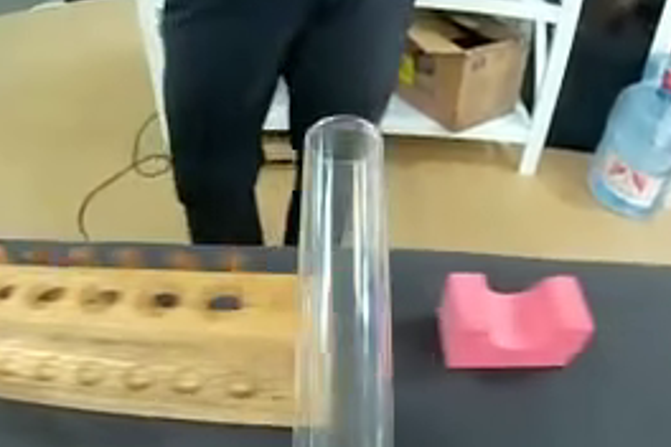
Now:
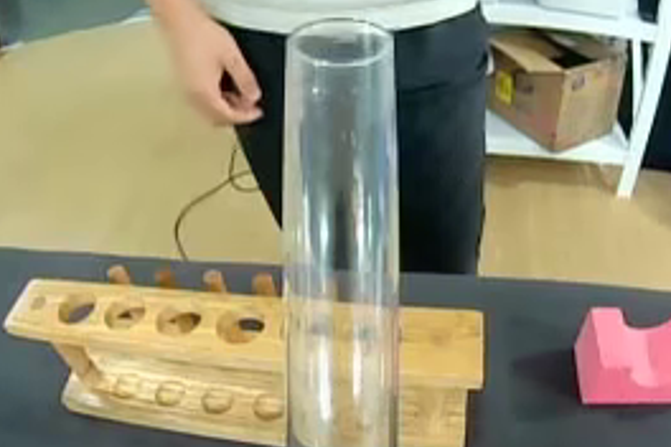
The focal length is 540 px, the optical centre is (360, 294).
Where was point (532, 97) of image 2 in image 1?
[433, 78]
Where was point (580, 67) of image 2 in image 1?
[482, 48]
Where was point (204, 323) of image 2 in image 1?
[70, 297]
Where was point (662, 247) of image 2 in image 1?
[565, 223]
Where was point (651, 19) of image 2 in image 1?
[556, 0]
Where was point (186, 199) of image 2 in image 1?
[91, 186]
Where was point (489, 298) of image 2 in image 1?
hidden
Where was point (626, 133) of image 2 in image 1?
[529, 112]
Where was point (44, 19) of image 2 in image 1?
out of view
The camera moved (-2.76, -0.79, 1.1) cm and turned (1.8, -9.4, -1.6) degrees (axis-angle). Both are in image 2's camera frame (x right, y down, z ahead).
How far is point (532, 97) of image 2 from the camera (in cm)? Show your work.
Same point in image 1: (433, 78)
Lens distortion: too large to triangulate
Estimated depth ~ 137.9 cm
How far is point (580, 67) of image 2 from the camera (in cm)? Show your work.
Same point in image 1: (482, 48)
Lens distortion: too large to triangulate
Estimated depth ~ 125.4 cm
